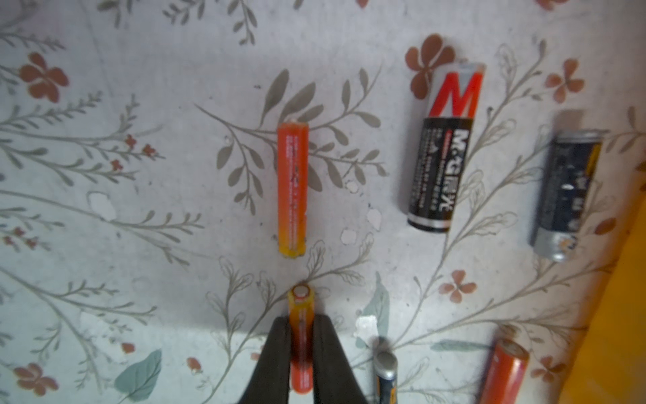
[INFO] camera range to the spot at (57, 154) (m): 0.079
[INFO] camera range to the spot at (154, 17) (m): 0.069
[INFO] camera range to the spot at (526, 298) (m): 0.092
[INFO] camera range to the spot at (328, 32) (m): 0.070
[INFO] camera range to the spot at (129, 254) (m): 0.088
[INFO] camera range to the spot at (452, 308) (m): 0.093
